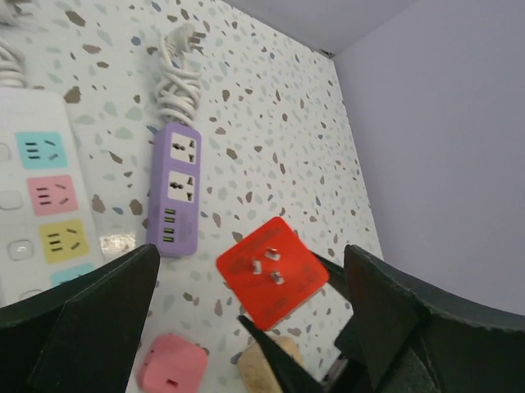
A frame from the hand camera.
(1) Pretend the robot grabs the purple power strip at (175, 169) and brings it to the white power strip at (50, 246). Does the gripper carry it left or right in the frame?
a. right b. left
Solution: b
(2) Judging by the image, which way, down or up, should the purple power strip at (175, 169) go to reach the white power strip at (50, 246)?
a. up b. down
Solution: b
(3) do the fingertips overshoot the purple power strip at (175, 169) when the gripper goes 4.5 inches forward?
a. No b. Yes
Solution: a
